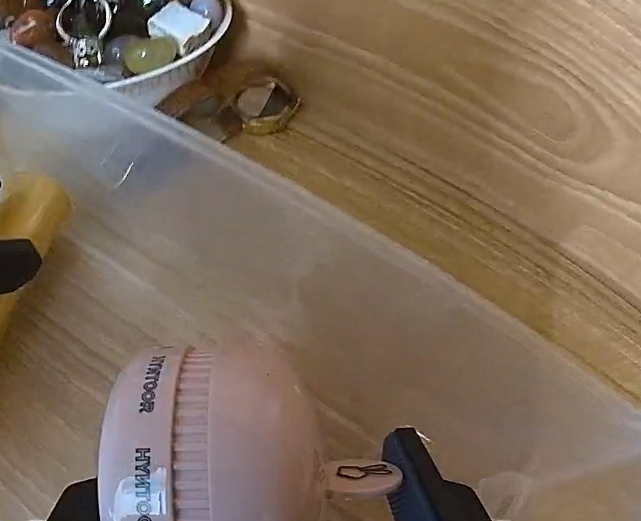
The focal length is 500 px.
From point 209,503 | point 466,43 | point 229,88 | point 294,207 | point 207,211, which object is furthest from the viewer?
point 229,88

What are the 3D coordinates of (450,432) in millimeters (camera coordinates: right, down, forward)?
(42, 53, 148)

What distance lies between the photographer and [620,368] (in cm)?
19.8

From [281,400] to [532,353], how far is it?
5.9cm

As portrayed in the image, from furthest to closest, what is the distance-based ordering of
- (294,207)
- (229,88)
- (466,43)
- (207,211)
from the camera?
1. (229,88)
2. (466,43)
3. (207,211)
4. (294,207)

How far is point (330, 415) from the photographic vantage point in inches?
6.31

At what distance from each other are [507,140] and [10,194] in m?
0.199

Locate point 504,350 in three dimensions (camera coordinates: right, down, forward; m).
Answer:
(0.043, 0.020, 0.108)

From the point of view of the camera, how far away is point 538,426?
0.397 ft

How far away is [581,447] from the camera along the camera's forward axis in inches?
4.55

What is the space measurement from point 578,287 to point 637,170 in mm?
65

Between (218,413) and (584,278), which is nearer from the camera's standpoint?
(218,413)

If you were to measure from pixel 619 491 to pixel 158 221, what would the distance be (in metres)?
0.175

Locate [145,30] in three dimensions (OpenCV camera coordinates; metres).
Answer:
(-0.064, -0.091, 0.170)

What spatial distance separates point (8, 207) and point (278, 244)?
99mm

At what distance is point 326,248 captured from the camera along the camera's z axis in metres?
0.117

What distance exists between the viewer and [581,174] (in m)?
0.194

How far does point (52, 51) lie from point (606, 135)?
0.218 metres

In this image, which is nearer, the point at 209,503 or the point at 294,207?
the point at 209,503

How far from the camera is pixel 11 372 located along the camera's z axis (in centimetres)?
14.6

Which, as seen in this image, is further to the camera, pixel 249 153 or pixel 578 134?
pixel 249 153

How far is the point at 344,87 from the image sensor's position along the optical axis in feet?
0.725

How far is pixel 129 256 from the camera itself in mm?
177
